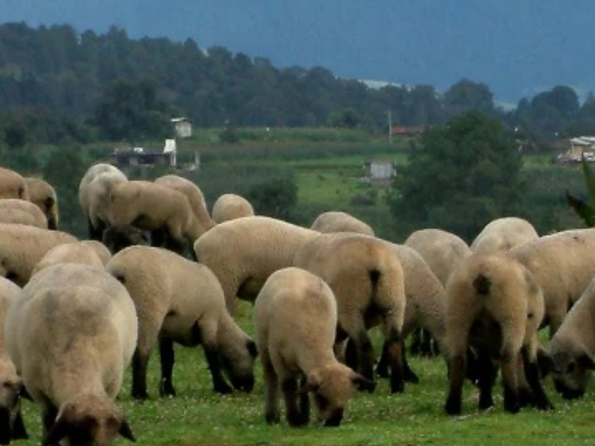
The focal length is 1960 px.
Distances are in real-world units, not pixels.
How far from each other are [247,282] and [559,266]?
356cm

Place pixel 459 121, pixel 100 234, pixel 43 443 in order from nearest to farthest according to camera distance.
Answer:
pixel 43 443
pixel 100 234
pixel 459 121

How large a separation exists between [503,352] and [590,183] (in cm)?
1040

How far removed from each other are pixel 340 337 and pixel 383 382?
139 centimetres

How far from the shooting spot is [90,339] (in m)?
13.7

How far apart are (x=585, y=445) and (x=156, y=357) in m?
9.00

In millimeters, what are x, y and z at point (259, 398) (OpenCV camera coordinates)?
(-348, 1605, 17905)

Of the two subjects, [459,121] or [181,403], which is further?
[459,121]

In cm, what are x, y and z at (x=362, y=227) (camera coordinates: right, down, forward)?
(83, 6, 2509)

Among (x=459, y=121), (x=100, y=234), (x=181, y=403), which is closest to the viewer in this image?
(x=181, y=403)

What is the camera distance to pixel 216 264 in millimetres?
20623

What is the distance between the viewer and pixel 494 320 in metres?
16.4

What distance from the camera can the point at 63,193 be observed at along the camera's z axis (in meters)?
57.6

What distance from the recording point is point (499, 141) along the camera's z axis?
63041 mm

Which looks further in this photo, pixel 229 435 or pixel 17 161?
pixel 17 161

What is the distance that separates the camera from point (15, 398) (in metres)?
14.3

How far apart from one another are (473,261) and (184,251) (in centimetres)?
1165

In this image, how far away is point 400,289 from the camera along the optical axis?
17.7m

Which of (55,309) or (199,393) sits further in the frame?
(199,393)

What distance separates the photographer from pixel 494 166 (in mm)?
61705

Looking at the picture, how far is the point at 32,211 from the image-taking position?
25.9 m

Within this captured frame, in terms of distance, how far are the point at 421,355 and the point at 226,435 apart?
24.1ft

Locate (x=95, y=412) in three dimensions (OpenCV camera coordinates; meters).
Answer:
(-1.32, 1.23, 12.80)
